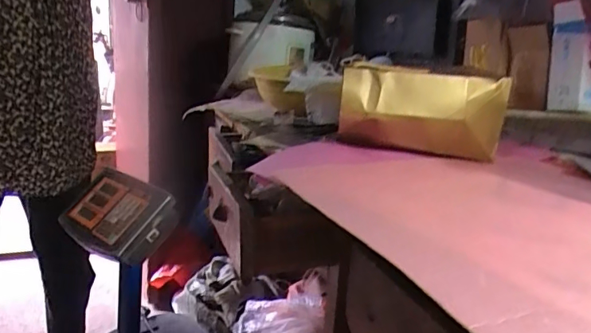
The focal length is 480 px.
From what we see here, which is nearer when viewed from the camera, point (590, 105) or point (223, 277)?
point (590, 105)

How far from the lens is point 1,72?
84.6cm

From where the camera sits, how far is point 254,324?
1.248 meters

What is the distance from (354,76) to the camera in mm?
808

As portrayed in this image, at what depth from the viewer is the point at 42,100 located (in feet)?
2.920

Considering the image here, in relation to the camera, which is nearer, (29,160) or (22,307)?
(29,160)

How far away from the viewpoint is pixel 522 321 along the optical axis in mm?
332

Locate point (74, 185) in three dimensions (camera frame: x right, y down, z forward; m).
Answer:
(-0.471, 0.040, 1.015)

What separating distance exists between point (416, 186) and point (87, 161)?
77.7cm

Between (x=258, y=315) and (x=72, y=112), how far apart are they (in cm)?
68.4

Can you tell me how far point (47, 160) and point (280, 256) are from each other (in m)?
0.528

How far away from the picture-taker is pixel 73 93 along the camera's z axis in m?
0.972

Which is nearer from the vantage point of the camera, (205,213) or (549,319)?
(549,319)

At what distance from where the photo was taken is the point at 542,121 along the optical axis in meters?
0.920

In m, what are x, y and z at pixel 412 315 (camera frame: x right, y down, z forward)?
(0.128, 0.163, 0.523)

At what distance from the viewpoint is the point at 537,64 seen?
3.159 feet

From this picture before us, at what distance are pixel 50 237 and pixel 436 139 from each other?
100.0cm

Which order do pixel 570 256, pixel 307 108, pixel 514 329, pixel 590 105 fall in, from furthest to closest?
pixel 307 108, pixel 590 105, pixel 570 256, pixel 514 329

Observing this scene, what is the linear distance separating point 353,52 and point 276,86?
51.0 cm

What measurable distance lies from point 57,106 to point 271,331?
28.97 inches

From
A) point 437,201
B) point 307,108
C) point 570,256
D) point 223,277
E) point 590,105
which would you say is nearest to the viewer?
point 570,256

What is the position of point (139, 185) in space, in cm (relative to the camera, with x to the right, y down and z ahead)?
(-29.3, 3.5, 89.7)

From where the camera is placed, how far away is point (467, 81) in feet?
2.490
